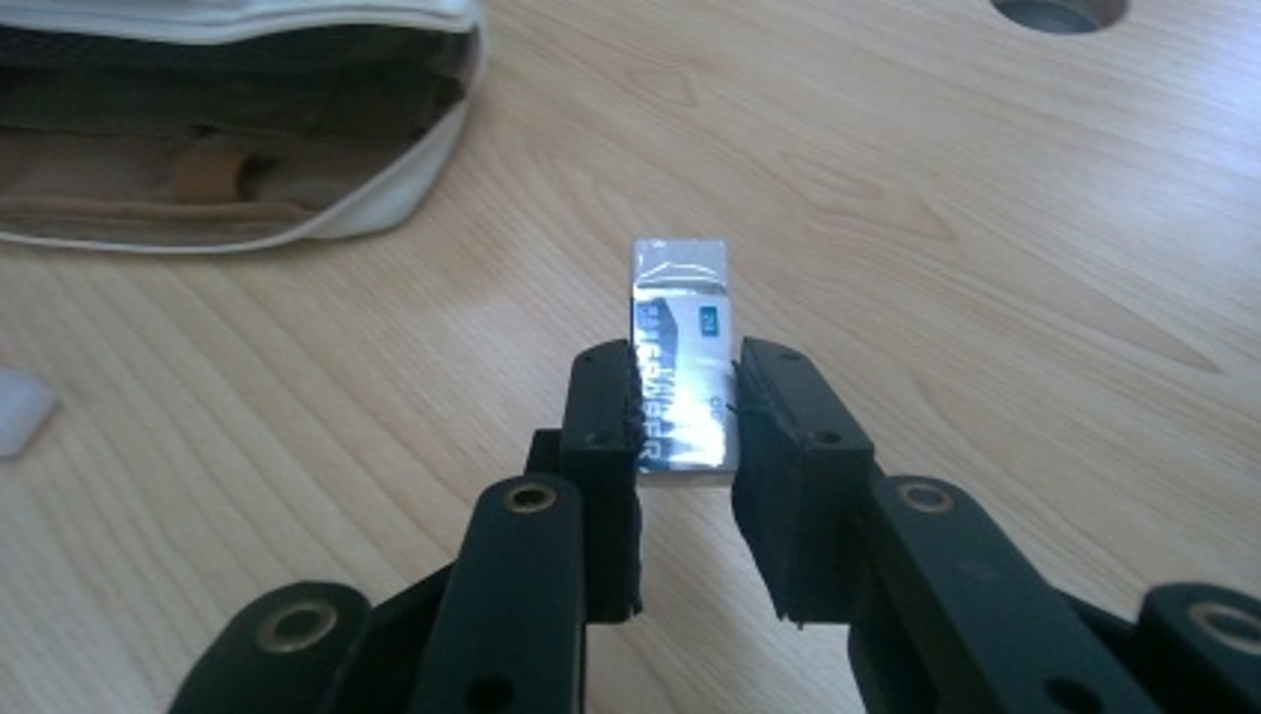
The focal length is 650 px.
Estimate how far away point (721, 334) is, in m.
0.093
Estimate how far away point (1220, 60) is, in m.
0.223
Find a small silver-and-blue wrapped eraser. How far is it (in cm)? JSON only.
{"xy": [682, 358], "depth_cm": 9.2}
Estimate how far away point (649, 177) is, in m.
0.215
